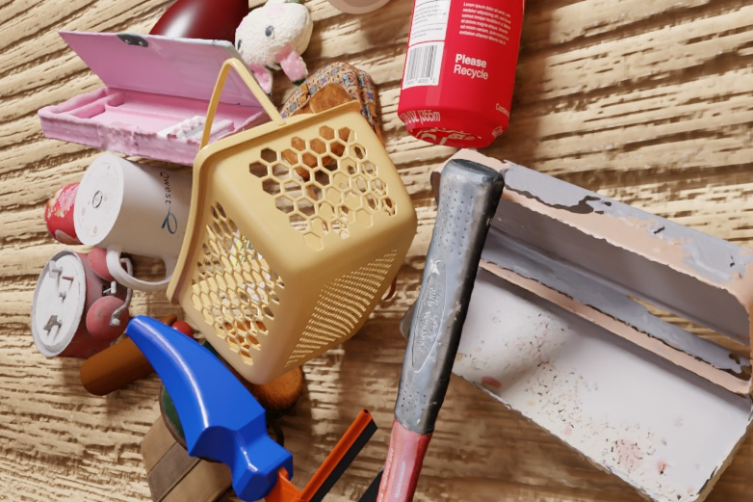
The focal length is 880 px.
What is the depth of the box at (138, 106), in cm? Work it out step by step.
Opposite edges: (42, 108), (249, 127)
True span ≈ 18.7 cm
Span in the image = √((249 - 42)² + (127 - 108)²) = 208 px
Depth = focal length · true span / span in the image = 880 · 18.7 / 208 = 79.1 cm
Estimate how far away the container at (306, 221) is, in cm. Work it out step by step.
Opposite edges: (352, 100), (249, 381)
True span ≈ 20.7 cm
Span in the image = √((352 - 249)² + (381 - 100)²) = 299 px
Depth = focal length · true span / span in the image = 880 · 20.7 / 299 = 60.9 cm
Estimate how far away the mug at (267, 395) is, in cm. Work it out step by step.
Opposite edges: (160, 390), (303, 390)
True span ≈ 10.9 cm
Span in the image = 303 - 160 = 143 px
Depth = focal length · true span / span in the image = 880 · 10.9 / 143 = 67.1 cm
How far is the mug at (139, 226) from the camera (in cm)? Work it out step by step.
Opposite edges: (156, 167), (129, 288)
True span ≈ 11.4 cm
Span in the image = √((156 - 129)² + (288 - 167)²) = 124 px
Depth = focal length · true span / span in the image = 880 · 11.4 / 124 = 80.9 cm
